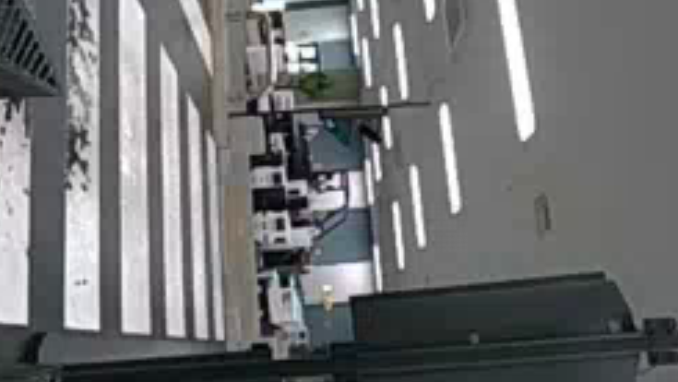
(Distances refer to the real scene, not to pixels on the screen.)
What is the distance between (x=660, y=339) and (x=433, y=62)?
6234 mm

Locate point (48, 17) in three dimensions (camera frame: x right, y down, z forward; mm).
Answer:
(-1253, -749, 2498)

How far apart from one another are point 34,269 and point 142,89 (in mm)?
1971

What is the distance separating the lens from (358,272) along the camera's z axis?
11146 mm

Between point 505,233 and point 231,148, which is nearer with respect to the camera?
point 505,233

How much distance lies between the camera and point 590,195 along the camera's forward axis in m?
3.688

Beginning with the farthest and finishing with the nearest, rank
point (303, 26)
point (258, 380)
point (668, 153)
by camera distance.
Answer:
point (303, 26) → point (668, 153) → point (258, 380)

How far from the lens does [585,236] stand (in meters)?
3.788

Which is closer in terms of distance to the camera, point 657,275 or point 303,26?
point 657,275

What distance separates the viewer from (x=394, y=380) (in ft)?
5.093

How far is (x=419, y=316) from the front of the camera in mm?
1604

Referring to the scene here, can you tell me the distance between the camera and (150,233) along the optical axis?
375.9 centimetres

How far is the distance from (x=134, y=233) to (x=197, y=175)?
2131mm

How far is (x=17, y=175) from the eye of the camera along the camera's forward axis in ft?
6.865

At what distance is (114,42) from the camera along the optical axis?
133.16 inches

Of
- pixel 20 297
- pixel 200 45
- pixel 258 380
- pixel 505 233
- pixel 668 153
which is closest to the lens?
pixel 258 380

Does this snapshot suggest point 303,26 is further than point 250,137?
Yes

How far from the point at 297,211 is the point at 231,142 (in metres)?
3.334

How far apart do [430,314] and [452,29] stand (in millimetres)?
5333

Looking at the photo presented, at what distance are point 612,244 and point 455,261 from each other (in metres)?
3.585

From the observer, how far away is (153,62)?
4214mm

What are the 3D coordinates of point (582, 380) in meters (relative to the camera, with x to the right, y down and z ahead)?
(0.622, 0.492, 1.603)

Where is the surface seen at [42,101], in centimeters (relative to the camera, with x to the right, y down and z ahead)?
(-121.3, -37.1, 235.5)
